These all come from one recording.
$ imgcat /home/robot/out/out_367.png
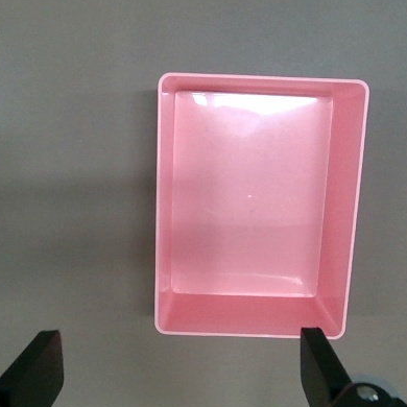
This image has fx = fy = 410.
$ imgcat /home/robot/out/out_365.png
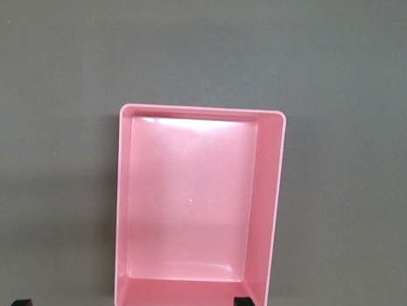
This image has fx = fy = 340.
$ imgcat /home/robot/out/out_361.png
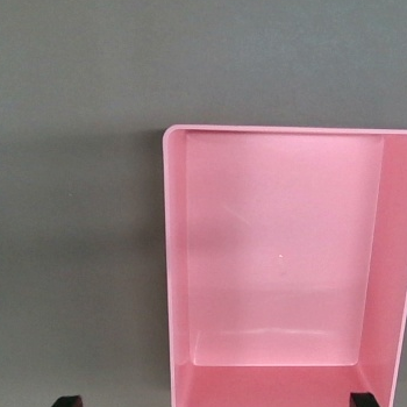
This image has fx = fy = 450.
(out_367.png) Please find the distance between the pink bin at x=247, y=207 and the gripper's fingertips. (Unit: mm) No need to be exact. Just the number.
423

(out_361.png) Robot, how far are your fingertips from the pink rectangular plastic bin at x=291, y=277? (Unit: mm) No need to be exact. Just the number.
385

